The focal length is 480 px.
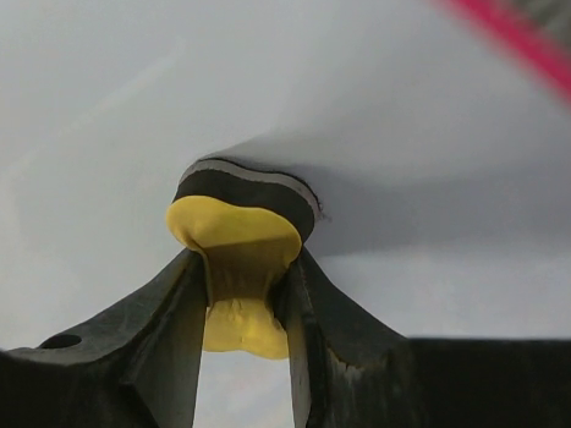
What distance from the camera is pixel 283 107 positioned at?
0.392ft

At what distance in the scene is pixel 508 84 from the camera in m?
0.114

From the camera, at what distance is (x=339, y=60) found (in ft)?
0.365

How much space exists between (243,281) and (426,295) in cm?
6.6

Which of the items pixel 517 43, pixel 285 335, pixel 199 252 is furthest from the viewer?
pixel 285 335

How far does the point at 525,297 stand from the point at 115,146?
13.9 cm

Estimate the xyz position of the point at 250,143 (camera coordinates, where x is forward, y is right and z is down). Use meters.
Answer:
(0.127, -0.010, -0.019)

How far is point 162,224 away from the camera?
15.1cm

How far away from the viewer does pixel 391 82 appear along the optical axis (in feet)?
0.376

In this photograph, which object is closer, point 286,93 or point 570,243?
point 286,93

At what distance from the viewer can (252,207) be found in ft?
0.395

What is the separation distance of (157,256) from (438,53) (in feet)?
0.349

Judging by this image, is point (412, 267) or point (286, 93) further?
point (412, 267)

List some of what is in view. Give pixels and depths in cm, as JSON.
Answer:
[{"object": "yellow eraser", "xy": [236, 239], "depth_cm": 12.6}]

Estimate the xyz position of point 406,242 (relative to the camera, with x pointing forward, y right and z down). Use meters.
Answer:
(0.150, 0.037, 0.009)

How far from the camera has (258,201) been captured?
0.122 meters

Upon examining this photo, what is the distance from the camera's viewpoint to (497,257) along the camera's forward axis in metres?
0.152

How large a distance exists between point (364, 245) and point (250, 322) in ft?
0.140
